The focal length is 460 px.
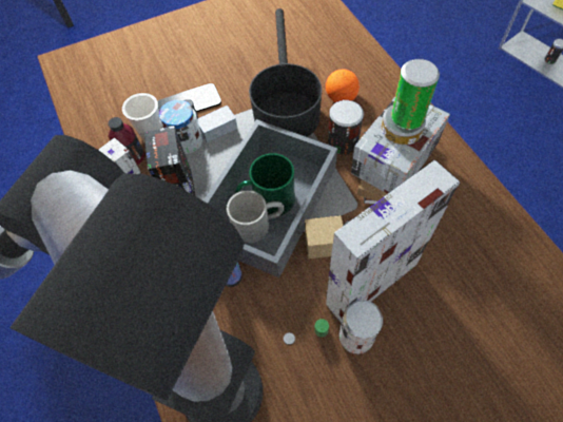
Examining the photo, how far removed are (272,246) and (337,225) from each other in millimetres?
149

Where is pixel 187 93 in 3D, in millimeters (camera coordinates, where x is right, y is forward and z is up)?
(-242, 1201, 302)

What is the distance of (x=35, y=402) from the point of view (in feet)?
5.519

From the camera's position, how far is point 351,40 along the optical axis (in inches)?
50.64

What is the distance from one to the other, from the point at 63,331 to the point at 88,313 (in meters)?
0.015

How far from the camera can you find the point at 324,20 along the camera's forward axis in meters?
1.332

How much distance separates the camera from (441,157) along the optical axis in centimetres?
107.5

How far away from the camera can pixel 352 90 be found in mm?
1116

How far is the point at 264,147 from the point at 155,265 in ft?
2.774

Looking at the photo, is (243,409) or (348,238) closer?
(348,238)

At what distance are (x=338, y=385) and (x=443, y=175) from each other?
1.392ft

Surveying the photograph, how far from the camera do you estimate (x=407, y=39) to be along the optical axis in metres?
2.538

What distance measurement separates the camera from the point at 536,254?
0.941 m

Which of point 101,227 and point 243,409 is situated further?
point 243,409

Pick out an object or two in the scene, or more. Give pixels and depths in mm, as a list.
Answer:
- can (360, 326): 763 mm
- block (217, 123): 1104 mm
- mug (272, 177): 1038 mm
- box (168, 158): 904 mm

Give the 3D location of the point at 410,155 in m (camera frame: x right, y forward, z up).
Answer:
(0.257, 0.907, 0.110)

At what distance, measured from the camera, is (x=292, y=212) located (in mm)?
1016
